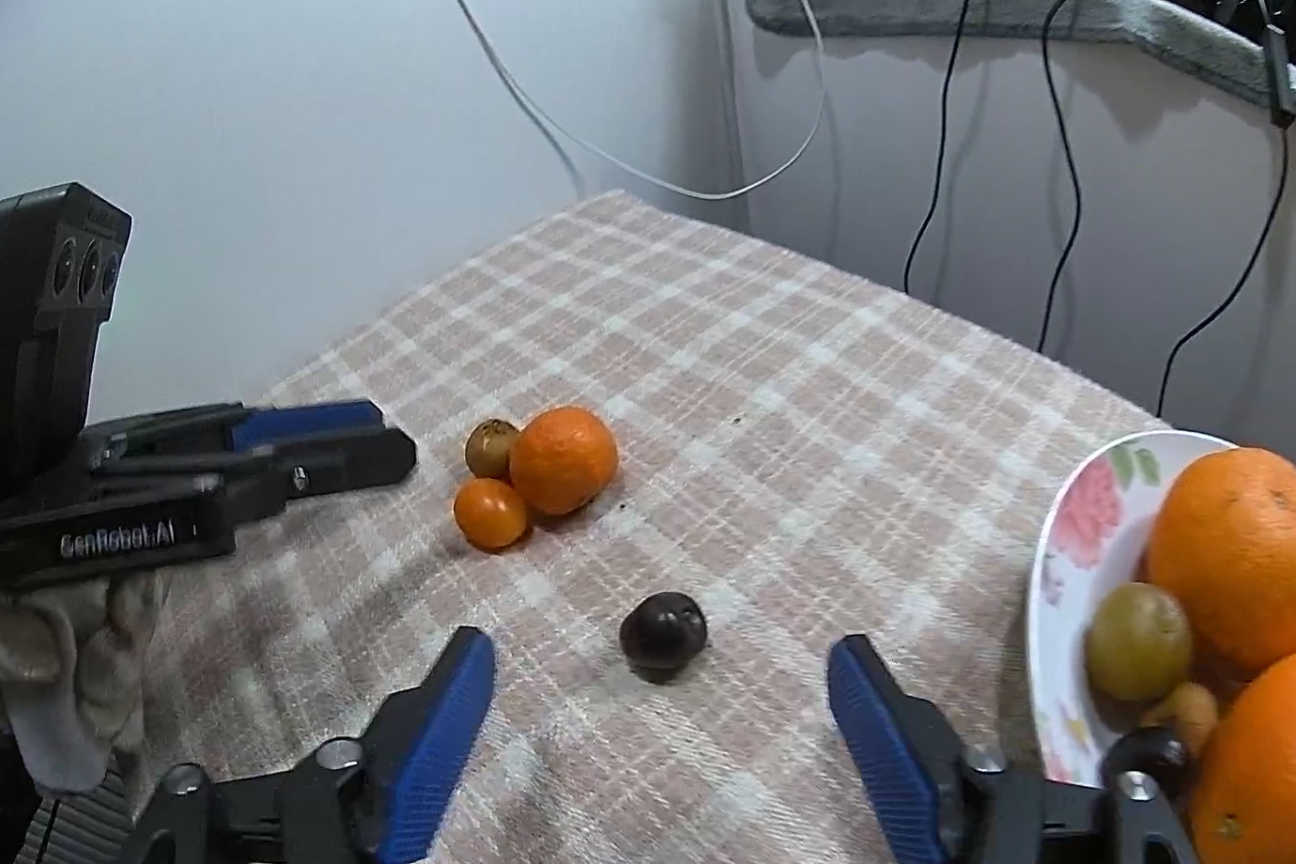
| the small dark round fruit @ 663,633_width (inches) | 1.0 |
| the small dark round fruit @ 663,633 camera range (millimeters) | 153 |
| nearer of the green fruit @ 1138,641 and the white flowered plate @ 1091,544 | green fruit |
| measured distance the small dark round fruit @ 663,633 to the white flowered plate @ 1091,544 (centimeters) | 13.2 |
